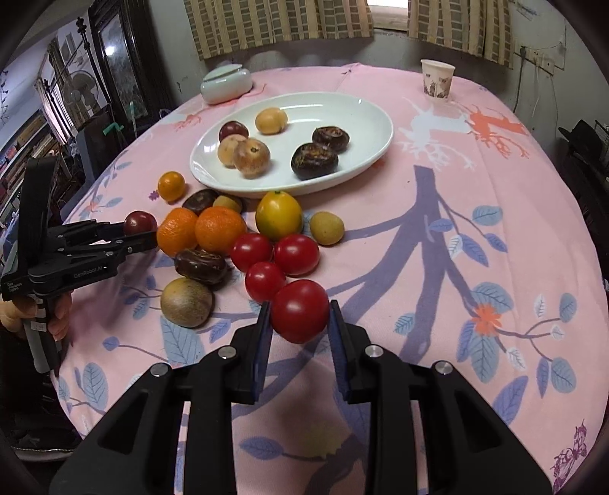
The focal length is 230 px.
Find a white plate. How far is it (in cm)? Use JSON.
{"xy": [369, 128], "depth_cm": 26.7}
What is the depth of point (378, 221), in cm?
19.5
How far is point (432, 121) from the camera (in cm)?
29.0
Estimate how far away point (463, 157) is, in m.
0.228
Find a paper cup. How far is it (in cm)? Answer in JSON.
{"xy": [436, 72], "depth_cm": 29.3}
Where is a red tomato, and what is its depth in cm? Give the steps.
Location: (301, 306)
Edges: (299, 280), (299, 343)
Size in the image = 343 − 280 = 63 px
Real size ≈ 3.1 cm
Distance = focal length × real size / size in the image = 230 × 3.1 / 63 = 11.3 cm
